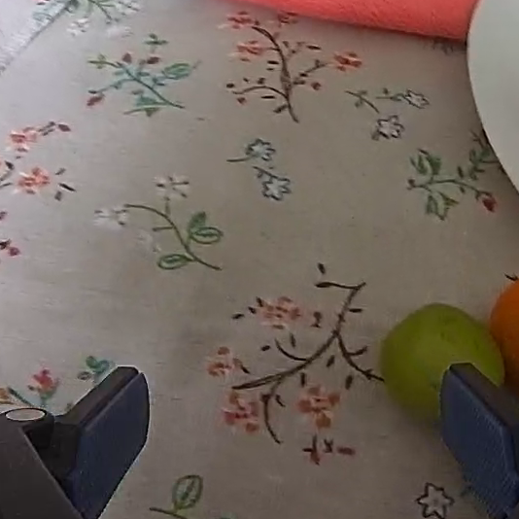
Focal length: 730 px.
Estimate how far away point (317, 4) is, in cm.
27.2
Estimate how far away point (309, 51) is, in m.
0.272
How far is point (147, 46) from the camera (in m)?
0.270
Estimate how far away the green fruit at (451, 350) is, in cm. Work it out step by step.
Actual span ≈ 3.0 cm
Opposite edges: (387, 386), (487, 331)
Span in pixels = √((487 - 387)² + (386 - 331)²) = 114 px
Distance = focal length × actual span / span in pixels = 730 × 3.0 / 114 = 19.2 cm
